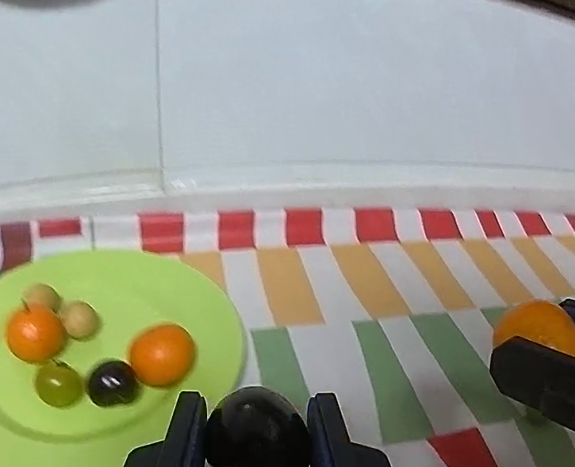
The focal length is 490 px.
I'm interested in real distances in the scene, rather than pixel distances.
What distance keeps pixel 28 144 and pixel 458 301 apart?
40.2cm

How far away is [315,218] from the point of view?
18.64 inches

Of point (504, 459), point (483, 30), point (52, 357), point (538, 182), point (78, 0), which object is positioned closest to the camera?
point (504, 459)

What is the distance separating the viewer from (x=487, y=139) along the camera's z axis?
505 mm

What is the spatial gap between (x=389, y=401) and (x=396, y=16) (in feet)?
1.091

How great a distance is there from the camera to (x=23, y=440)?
22.9 centimetres

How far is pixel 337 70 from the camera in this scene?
1.410ft

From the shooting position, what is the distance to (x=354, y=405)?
292 mm

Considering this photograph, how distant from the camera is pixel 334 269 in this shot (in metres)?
0.423

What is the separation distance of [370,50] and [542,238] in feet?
0.949

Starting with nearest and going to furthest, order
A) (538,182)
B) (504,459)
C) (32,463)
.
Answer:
(32,463)
(504,459)
(538,182)

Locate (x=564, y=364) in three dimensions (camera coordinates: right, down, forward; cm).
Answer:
(7.9, 3.5, 11.8)

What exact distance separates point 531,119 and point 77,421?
539 millimetres

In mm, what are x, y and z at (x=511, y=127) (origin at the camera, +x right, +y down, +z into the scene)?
(254, -125, 505)

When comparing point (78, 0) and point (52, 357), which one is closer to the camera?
point (52, 357)

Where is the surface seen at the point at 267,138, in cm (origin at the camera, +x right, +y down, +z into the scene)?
(-1.8, -8.9, 44.8)

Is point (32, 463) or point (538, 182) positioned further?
point (538, 182)

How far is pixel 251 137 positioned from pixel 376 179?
136 millimetres

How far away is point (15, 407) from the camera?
0.833 feet

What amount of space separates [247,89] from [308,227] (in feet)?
0.469

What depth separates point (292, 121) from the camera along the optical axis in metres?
0.445

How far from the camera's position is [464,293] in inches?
16.03

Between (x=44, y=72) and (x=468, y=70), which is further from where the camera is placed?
(x=468, y=70)
